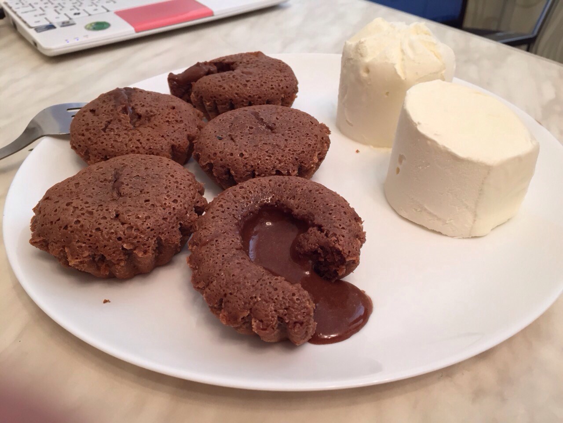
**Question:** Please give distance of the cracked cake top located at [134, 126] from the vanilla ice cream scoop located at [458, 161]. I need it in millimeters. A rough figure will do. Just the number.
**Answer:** 152

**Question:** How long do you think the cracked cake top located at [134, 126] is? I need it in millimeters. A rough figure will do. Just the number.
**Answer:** 64

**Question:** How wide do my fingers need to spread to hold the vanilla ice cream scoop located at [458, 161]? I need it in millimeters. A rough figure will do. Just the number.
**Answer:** 68

